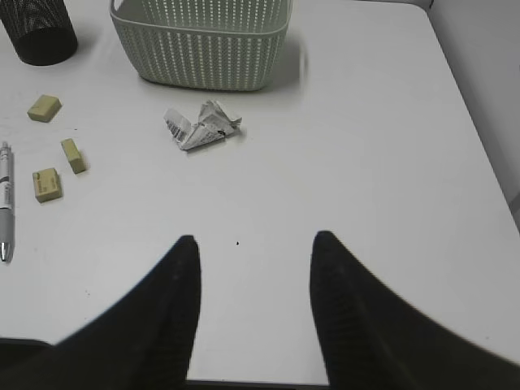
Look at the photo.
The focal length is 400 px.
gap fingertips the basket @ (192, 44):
37.1cm.
